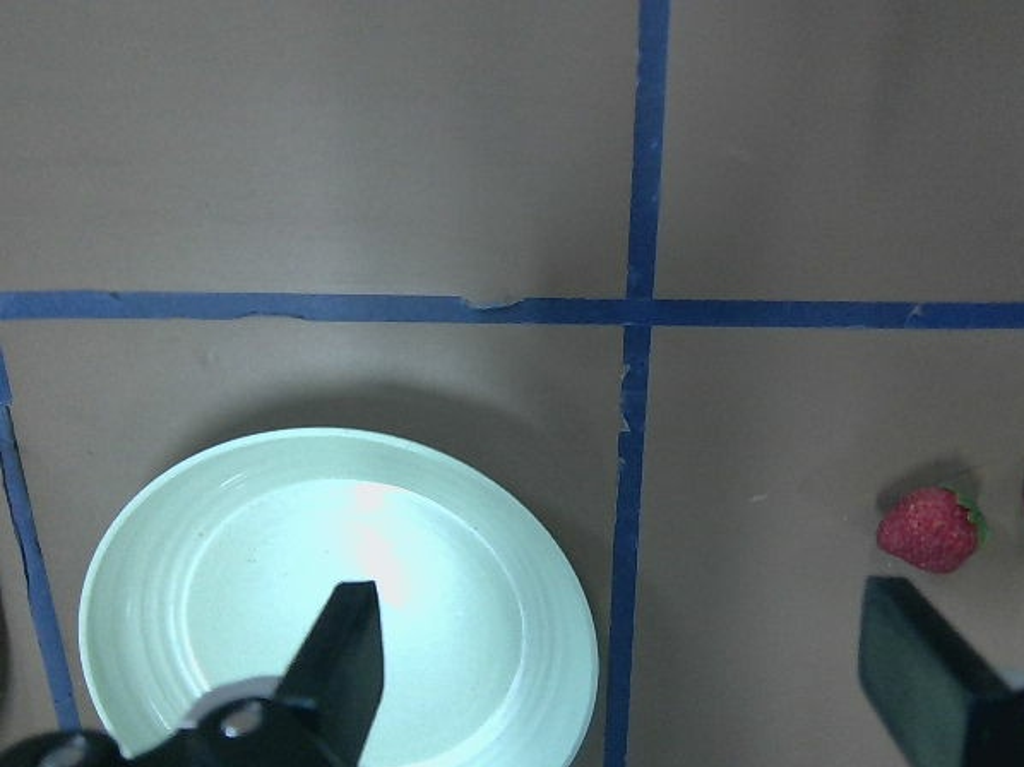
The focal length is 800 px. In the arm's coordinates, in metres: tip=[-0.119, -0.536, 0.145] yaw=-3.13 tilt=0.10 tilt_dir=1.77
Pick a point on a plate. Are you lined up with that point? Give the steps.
Plate: pixel (214, 572)
Going straight down, the gripper lands at: (593, 396)
Offset right in the image ≈ -0.149 m
Offset up in the image ≈ -0.067 m
Image right, in the arm's axes = (cos(yaw), sin(yaw)) = (cos(-3.13), sin(-3.13)) = (-1.000, -0.012)
Image up, in the arm's axes = (-sin(yaw), cos(yaw)) = (0.012, -1.000)
Move = offset right × image right + offset up × image up = -0.149 × (-1.000, -0.012) + (-0.067) × (0.012, -1.000) = (0.148, 0.069) m
Target = tip + move = (-0.119, -0.536) + (0.148, 0.069) = (0.029, -0.467) m
Length of the move = √(0.148² + 0.069²) = 0.163 m
Lined up (within 0.02 m)? 0.163 ≥ 0.02, so no
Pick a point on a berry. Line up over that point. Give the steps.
Berry: pixel (934, 529)
Going straight down, the gripper lands at: (593, 396)
Offset right in the image ≈ 0.120 m
Offset up in the image ≈ -0.045 m
Image right, in the arm's axes = (cos(yaw), sin(yaw)) = (cos(-3.13), sin(-3.13)) = (-1.000, -0.012)
Image up, in the arm's axes = (-sin(yaw), cos(yaw)) = (0.012, -1.000)
Move = offset right × image right + offset up × image up = 0.120 × (-1.000, -0.012) + (-0.045) × (0.012, -1.000) = (-0.121, 0.044) m
Target = tip + move = (-0.119, -0.536) + (-0.121, 0.044) = (-0.240, -0.492) m
Length of the move = √((-0.121)² + 0.044²) = 0.129 m
Lined up to begin with (within 0.02 m)? 0.129 ≥ 0.02, so no
